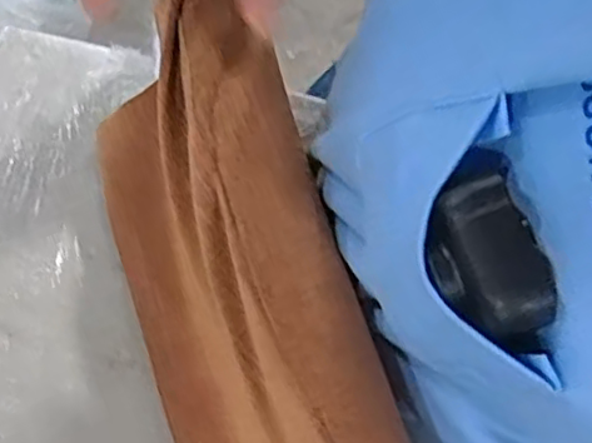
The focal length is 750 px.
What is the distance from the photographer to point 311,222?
40.8cm

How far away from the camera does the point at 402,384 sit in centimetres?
45.8

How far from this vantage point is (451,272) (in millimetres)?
245

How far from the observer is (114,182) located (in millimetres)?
588

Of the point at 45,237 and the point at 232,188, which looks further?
the point at 45,237

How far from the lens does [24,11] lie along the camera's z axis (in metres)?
1.17

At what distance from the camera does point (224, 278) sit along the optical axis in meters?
0.43

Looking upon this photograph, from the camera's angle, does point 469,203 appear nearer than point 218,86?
Yes

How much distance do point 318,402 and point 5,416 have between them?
30.8 cm

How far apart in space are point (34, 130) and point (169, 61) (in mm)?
221

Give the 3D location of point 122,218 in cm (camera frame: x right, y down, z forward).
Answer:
(-13.8, -0.2, 58.2)

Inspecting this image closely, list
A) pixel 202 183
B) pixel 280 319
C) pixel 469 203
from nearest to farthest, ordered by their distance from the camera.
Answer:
pixel 469 203
pixel 280 319
pixel 202 183

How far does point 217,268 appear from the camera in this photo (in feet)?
1.40

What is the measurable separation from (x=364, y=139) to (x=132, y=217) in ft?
0.97

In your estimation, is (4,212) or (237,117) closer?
(237,117)

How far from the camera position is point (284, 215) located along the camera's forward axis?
1.336 ft

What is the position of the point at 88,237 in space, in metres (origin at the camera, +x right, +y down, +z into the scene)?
(-0.174, 0.013, 0.611)

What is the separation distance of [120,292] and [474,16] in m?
0.41

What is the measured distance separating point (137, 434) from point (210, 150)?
26.3cm

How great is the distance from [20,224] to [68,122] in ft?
0.34

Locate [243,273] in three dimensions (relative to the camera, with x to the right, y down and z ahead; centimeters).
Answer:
(-2.8, 2.8, 39.9)

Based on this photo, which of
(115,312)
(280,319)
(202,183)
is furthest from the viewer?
(115,312)

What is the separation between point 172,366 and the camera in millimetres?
560
